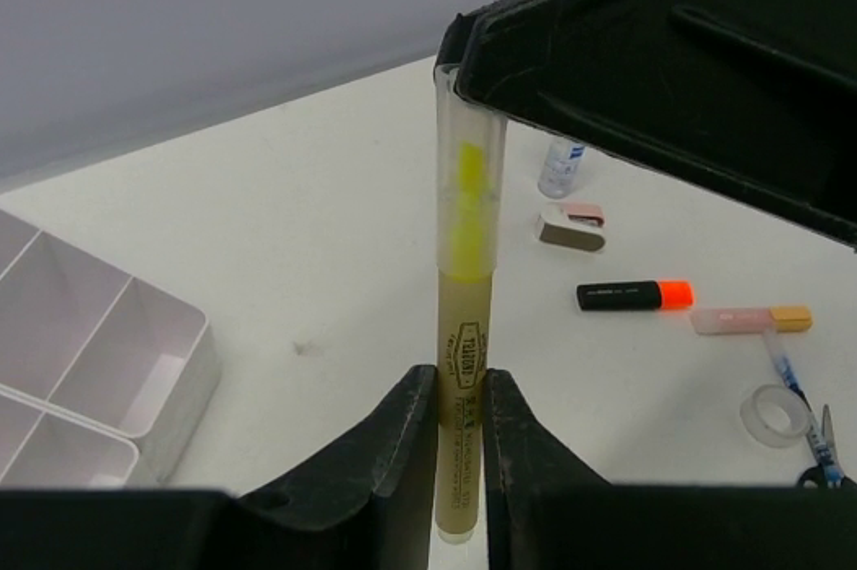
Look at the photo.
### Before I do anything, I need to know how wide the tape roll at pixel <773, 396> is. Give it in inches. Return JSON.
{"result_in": 1.9}

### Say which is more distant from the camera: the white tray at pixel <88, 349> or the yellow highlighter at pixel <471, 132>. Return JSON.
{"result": "white tray"}

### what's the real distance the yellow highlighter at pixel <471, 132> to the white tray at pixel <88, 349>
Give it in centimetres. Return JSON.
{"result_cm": 34.7}

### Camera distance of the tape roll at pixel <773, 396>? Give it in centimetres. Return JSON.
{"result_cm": 52.2}

